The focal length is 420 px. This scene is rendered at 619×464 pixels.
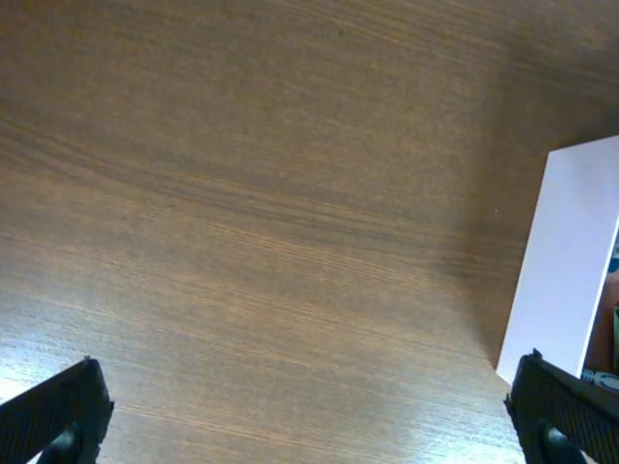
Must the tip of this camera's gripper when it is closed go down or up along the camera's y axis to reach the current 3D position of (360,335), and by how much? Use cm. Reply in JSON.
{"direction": "down", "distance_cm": 5.2}

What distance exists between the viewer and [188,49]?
13.10 inches

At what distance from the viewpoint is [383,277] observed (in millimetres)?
344

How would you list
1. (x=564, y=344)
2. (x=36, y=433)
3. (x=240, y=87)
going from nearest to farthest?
1. (x=36, y=433)
2. (x=564, y=344)
3. (x=240, y=87)

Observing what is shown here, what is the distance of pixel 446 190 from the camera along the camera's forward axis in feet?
1.124

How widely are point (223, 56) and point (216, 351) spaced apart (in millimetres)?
238

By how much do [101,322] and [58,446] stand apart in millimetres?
288

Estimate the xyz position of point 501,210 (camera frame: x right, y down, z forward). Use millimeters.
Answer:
(159, -18, 344)

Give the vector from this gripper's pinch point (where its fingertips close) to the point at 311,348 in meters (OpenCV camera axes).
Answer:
(0.002, 0.062, 0.250)

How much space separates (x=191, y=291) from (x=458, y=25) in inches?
12.09

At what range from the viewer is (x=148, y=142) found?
1.098 feet

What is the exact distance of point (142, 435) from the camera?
0.345 metres

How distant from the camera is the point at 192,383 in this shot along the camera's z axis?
344 mm

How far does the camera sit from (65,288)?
1.108 feet

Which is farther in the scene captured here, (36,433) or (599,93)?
(599,93)

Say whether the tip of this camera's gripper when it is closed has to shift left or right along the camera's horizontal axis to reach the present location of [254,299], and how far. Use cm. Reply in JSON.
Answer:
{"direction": "left", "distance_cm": 4.4}

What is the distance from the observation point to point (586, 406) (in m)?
0.070

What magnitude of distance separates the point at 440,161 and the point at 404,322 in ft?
0.446

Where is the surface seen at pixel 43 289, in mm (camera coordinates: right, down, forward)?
(-215, 46, 337)

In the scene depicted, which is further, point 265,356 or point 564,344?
point 265,356

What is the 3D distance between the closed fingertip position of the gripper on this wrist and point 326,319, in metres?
0.252

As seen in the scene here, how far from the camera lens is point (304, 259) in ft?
1.121

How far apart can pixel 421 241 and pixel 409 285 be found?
37mm

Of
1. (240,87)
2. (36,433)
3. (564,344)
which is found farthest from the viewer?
(240,87)

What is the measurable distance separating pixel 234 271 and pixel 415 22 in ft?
0.819

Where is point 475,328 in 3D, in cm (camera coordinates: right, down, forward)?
(13.9, 8.0, 34.8)
